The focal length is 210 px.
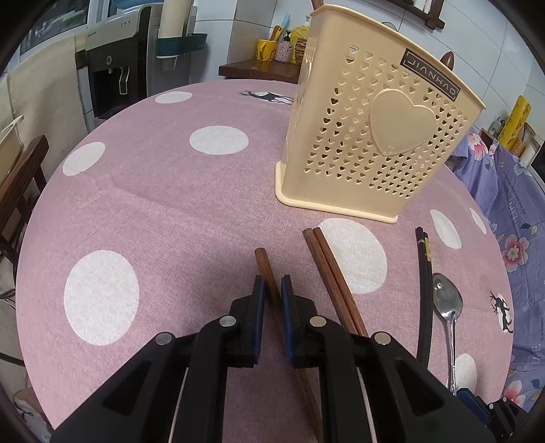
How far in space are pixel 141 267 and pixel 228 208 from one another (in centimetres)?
8.0

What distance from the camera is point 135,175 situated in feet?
0.541

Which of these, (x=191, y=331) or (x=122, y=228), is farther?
(x=122, y=228)

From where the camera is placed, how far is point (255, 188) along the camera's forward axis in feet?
0.593

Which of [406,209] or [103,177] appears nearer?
[103,177]

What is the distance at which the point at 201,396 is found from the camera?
4.1cm

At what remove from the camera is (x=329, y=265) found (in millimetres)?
143

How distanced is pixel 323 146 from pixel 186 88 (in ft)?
1.198

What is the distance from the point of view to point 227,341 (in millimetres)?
70

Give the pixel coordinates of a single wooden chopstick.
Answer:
(267, 273)

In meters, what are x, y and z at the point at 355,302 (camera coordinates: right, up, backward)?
(0.058, -0.052, -0.133)

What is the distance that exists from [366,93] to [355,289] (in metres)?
0.130

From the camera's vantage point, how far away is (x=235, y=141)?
0.726ft

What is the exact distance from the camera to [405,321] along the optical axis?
0.421 feet

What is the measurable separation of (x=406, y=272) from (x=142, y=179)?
0.256 metres

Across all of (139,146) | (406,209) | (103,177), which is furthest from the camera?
(406,209)

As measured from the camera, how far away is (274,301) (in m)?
0.122

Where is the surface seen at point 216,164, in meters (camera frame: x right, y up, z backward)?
(-0.055, 0.063, -0.192)
